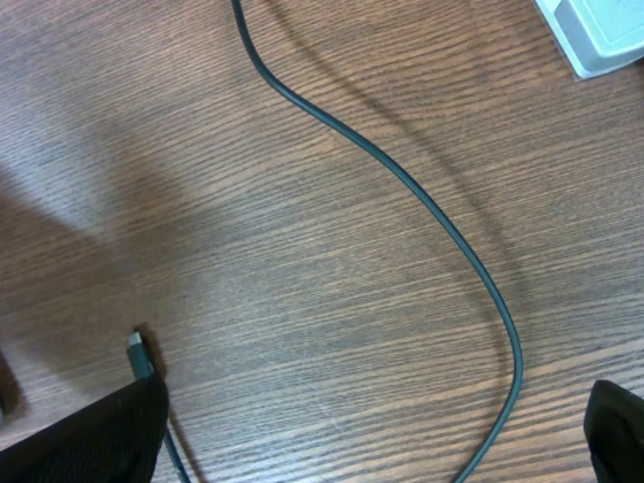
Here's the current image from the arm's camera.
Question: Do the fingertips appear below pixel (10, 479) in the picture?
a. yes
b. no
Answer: b

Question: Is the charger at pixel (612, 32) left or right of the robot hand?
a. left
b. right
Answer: b

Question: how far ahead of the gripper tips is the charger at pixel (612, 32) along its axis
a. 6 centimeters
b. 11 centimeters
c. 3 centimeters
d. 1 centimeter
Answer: b

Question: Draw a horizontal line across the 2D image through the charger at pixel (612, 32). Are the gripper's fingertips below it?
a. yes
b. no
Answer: a

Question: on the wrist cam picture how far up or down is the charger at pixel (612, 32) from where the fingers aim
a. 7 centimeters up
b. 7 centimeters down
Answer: a

